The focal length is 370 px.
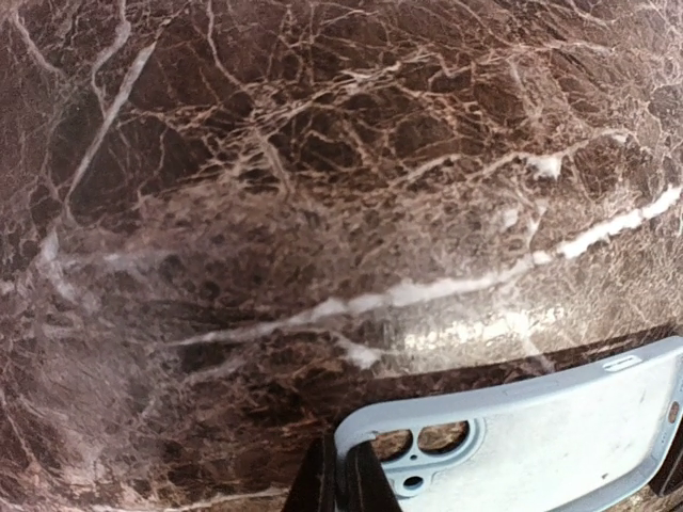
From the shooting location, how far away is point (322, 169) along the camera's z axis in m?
0.081

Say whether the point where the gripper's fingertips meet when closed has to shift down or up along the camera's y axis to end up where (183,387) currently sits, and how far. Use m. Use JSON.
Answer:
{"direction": "up", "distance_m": 0.019}

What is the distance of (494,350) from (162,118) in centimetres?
10.5

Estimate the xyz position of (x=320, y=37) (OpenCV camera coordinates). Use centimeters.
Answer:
(-0.3, -5.1, 7.5)

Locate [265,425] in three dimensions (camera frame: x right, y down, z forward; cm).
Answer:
(-1.9, 4.6, 9.3)

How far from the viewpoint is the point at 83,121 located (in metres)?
0.074

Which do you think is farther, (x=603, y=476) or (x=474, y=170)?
(x=603, y=476)

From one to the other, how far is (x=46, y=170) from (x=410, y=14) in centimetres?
10.2

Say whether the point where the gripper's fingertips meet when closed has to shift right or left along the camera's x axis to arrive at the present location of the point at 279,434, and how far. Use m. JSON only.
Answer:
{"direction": "left", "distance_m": 0.017}

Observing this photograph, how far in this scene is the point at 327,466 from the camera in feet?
0.245

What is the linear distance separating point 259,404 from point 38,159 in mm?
91

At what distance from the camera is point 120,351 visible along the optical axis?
0.282 ft

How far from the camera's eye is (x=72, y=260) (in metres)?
0.080

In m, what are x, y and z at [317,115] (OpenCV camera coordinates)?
(-0.003, -0.032, 0.079)

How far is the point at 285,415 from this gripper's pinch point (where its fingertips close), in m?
0.019

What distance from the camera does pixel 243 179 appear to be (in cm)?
8.0

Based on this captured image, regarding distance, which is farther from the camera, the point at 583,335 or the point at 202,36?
the point at 583,335

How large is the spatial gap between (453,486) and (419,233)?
0.083 metres

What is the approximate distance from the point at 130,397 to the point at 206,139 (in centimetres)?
7.4

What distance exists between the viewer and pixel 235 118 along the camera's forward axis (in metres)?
0.078

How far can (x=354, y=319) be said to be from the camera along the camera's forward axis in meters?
0.089

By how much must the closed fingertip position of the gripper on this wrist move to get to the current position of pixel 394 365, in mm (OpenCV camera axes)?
(14, -26, 0)

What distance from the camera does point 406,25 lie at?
2.98 inches

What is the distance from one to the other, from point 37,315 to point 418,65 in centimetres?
12.4

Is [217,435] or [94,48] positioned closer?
[94,48]
